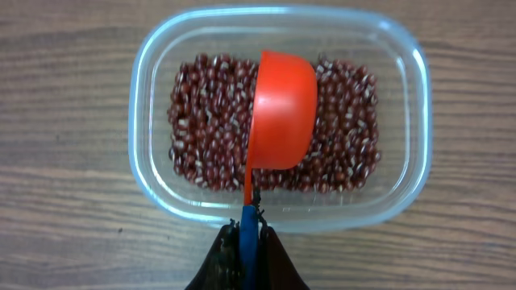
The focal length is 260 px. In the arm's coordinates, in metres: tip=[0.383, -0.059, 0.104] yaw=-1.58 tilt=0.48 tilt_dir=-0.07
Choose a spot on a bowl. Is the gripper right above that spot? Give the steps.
Bowl: at (339, 40)
Going straight down, the gripper lands at: (251, 195)
Gap right in the picture: about 0.071 m
Gap up in the picture: about 0.127 m
Picture right, in the arm's axes = (cos(yaw), sin(yaw)) = (cos(-1.58), sin(-1.58)) = (-0.009, -1.000)
Picture up, in the arm's axes = (-sin(yaw), cos(yaw)) = (1.000, -0.009)
Move = gap right * picture right + gap up * picture up = 0.071 * (-0.009, -1.000) + 0.127 * (1.000, -0.009) = (0.126, -0.072) m
Target = tip + move = (0.383, -0.059) + (0.126, -0.072) = (0.509, -0.131) m
Length of the move = sqrt(0.126^2 + (-0.072)^2) = 0.145 m
Lined up (within 0.02 m)? 0.145 >= 0.02, so no
